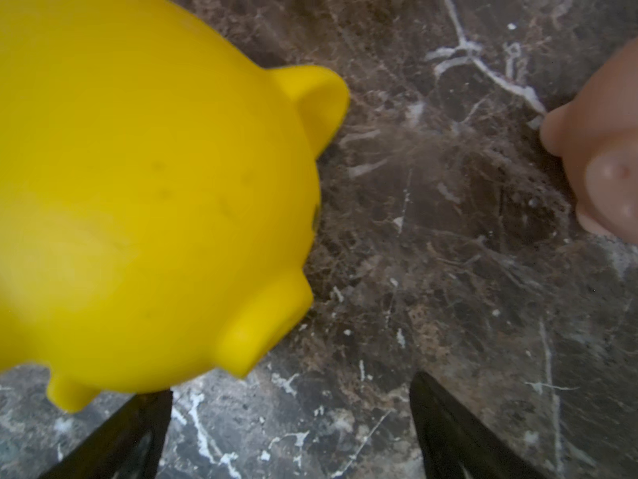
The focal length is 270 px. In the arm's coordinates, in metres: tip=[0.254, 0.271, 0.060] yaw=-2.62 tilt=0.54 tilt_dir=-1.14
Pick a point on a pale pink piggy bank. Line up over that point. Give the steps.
Pale pink piggy bank: pixel (585, 128)
Spot straight below the gripper: (286, 346)
Error right in the image ≈ 0.133 m
Error up in the image ≈ 0.100 m
Image right, in the arm's axes = (cos(yaw), sin(yaw)) = (cos(-2.62), sin(-2.62)) = (-0.867, -0.498)
Image up, in the arm's axes = (-sin(yaw), cos(yaw)) = (0.498, -0.867)
Move = error right × image right + error up × image up = 0.133 × (-0.867, -0.498) + 0.100 × (0.498, -0.867) = (-0.066, -0.153) m
Goal = tip + move = (0.254, 0.271) + (-0.066, -0.153) = (0.188, 0.118) m
Length of the move = √((-0.066)² + (-0.153)²) = 0.167 m
Lined up already (within 0.02 m)? 0.167 ≥ 0.02, so no
